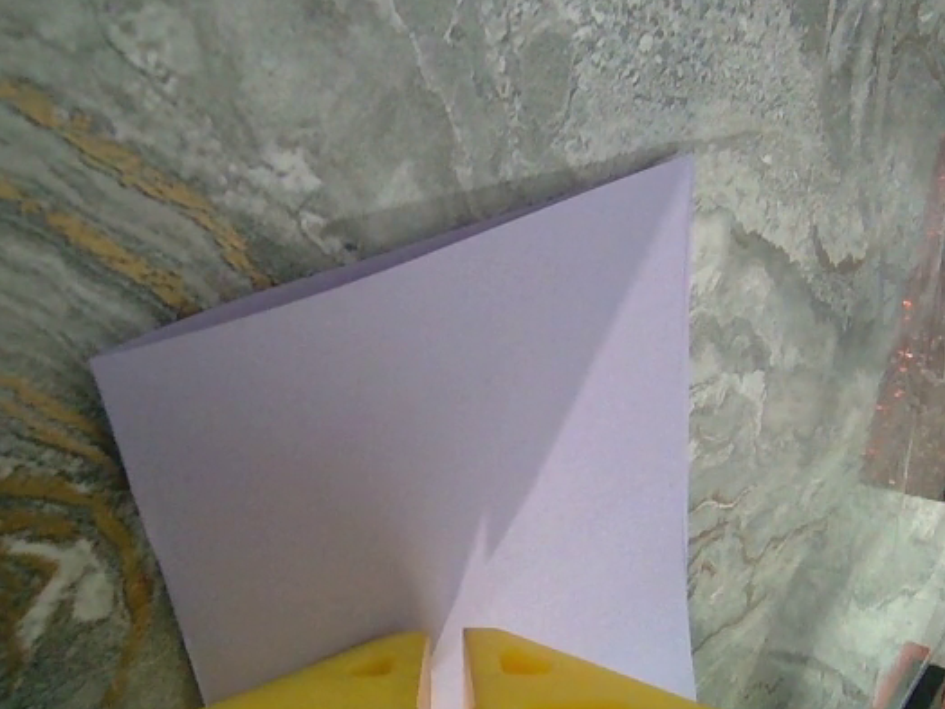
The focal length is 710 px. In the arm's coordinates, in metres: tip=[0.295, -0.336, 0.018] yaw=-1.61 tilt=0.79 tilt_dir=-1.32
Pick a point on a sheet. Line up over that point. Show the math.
Sheet: at (422, 437)
Going straight down, the gripper lands at: (422, 656)
Gap right in the image ≈ -0.001 m
Gap up in the image ≈ 0.031 m
Image right, in the arm's axes = (cos(yaw), sin(yaw)) = (cos(-1.61), sin(-1.61)) = (-0.039, -0.999)
Image up, in the arm's axes = (-sin(yaw), cos(yaw)) = (0.999, -0.039)
Move = gap right * image right + gap up * image up = -0.001 * (-0.039, -0.999) + 0.031 * (0.999, -0.039) = (0.031, 0.000) m
Goal = tip + move = (0.295, -0.336) + (0.031, 0.000) = (0.326, -0.336) m
Distance to move = sqrt(0.031^2 + 0.000^2) = 0.031 m
Lined up before moving (within 0.02 m)? 0.031 >= 0.02, so no
